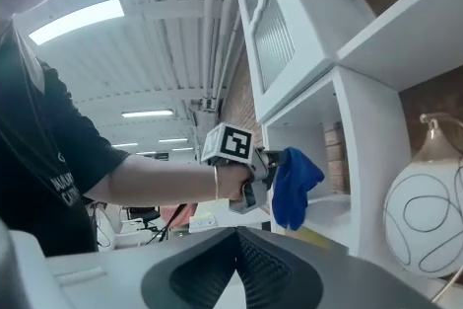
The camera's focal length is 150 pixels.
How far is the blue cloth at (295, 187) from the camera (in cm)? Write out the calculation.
Real size ~ 16.0 cm
Edge pixels: (281, 226), (306, 157)
Size in pixels = sqrt((306 - 281)**2 + (226 - 157)**2) = 73 px
Distance from the camera = focal length * real size / size in pixels = 150 * 16.0 / 73 = 32.9 cm
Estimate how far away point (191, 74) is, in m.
2.521
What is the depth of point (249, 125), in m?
1.558
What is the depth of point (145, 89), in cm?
267.9
